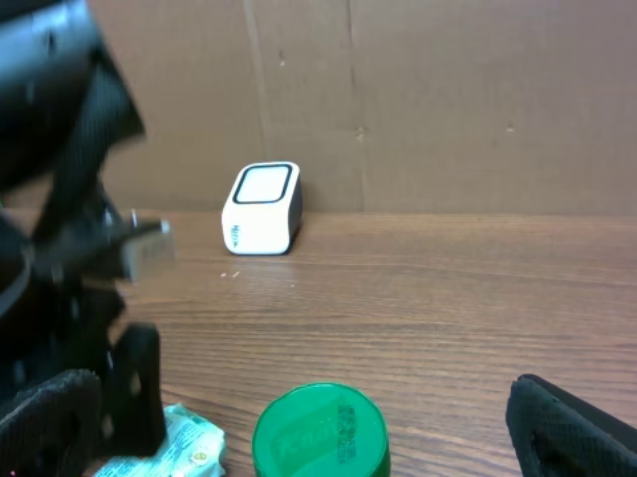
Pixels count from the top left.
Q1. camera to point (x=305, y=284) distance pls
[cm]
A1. Its depth is about 49.1 centimeters.

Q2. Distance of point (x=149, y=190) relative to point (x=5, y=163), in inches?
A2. About 26.6 inches, straight-line.

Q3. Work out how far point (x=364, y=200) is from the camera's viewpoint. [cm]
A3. Looks like 65.5 centimeters.

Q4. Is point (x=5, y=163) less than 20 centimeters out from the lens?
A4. yes

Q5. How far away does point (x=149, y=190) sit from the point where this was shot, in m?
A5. It's about 0.779 meters away.

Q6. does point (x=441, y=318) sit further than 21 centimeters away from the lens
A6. yes

